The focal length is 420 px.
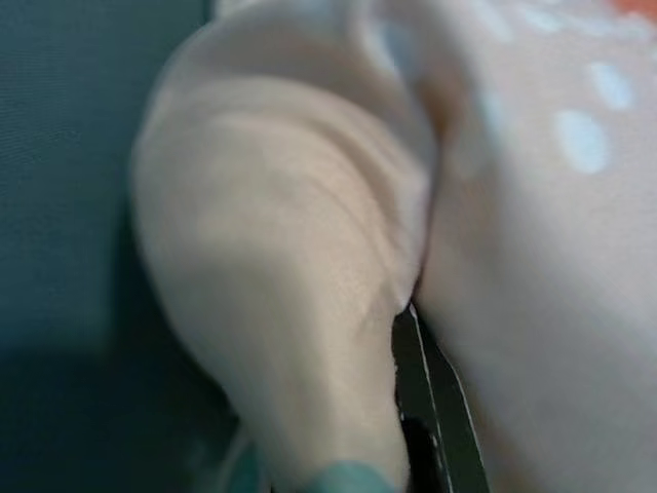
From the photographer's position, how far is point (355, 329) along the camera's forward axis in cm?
6.4

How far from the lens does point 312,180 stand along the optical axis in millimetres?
77

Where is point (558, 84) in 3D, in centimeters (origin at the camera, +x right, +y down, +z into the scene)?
(4.7, -3.3, 8.6)

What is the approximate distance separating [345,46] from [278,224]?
0.134ft

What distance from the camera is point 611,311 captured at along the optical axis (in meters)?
0.067

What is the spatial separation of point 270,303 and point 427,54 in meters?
0.056

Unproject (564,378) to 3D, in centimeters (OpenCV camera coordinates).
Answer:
(4.0, 2.3, 7.1)

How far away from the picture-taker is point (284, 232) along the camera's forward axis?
67mm

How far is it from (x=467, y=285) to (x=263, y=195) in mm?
42

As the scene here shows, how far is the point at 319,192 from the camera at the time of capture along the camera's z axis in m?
0.076

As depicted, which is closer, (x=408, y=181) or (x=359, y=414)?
(x=359, y=414)

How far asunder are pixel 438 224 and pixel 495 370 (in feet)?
0.097

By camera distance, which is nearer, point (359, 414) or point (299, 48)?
point (359, 414)

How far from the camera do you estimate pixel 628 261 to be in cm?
7.1

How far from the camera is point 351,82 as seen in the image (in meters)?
0.086

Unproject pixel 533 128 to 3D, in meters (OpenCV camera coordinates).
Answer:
(0.037, -0.021, 0.076)

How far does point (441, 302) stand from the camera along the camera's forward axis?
84 millimetres

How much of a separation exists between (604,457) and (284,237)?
0.065 m

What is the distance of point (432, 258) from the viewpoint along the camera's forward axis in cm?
8.5
